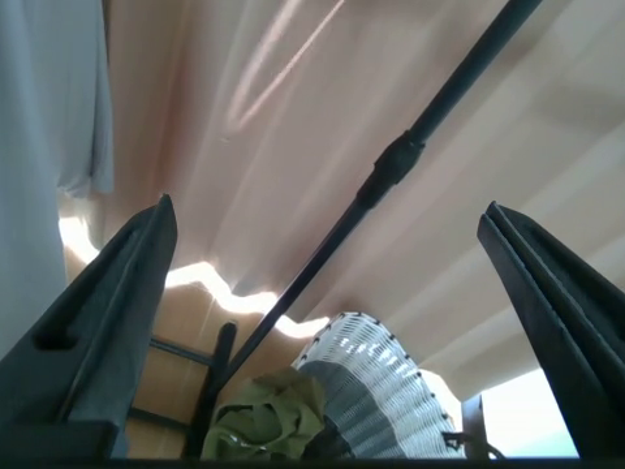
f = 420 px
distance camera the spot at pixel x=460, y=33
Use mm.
601
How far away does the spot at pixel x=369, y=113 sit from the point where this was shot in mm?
729
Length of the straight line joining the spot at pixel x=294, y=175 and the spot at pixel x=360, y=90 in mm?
232
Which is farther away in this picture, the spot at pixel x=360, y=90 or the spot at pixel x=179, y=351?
spot at pixel x=179, y=351
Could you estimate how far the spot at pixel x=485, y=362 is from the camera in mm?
1094
